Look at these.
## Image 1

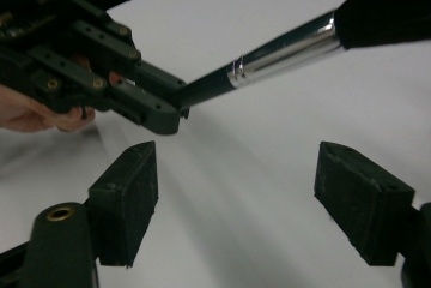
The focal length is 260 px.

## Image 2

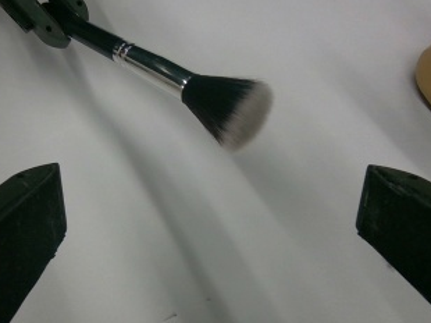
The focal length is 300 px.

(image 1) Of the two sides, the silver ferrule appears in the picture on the right.
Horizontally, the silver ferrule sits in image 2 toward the left.
